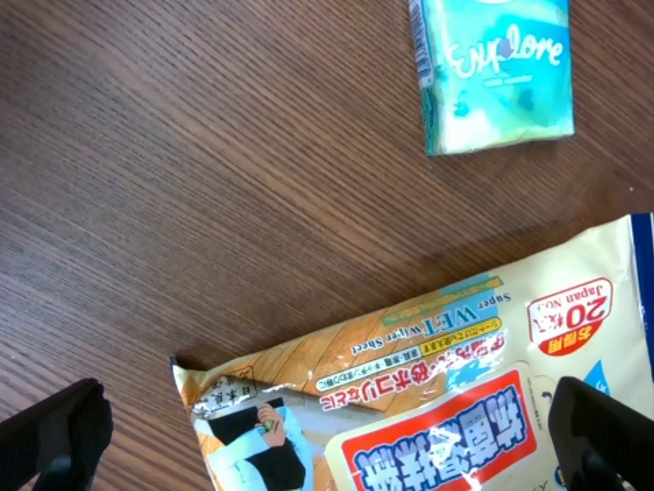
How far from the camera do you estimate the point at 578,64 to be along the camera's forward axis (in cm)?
18.7

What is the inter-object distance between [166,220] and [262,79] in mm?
71

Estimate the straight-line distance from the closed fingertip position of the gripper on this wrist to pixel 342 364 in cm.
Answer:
9.0

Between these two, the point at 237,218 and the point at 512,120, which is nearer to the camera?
the point at 512,120

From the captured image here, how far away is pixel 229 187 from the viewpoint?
18.8cm

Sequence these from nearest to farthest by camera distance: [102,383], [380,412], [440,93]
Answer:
[440,93]
[380,412]
[102,383]

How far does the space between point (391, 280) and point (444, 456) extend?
0.258 ft

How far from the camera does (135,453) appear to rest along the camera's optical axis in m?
0.214

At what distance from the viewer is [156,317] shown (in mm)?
199

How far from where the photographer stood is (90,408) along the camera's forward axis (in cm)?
8.9

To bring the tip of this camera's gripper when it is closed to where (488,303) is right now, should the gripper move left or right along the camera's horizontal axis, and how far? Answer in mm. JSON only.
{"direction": "right", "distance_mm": 68}

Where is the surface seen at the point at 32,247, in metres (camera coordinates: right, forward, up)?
(-0.126, 0.188, -0.001)

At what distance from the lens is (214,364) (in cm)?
20.6

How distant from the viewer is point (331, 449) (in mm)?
183

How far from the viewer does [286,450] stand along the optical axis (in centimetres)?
18.2

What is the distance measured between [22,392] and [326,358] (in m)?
0.143

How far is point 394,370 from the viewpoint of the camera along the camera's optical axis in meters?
0.181

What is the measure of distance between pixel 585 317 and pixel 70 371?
0.233 metres

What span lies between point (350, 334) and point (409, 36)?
0.414 ft

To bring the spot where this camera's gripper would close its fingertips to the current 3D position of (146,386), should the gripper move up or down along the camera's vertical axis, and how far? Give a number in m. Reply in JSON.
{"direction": "down", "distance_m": 0.032}

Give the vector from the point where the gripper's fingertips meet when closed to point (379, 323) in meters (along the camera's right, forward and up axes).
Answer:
(0.023, 0.097, 0.000)

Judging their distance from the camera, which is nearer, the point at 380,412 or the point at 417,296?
the point at 380,412

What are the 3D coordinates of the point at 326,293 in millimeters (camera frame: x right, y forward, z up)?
(0, 202, -22)

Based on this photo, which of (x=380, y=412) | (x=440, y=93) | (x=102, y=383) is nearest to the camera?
(x=440, y=93)

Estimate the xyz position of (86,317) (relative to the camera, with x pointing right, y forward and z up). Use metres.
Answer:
(-0.107, 0.197, -0.032)

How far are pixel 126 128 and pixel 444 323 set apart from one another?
15.3cm

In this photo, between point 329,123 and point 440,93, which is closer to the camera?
point 440,93
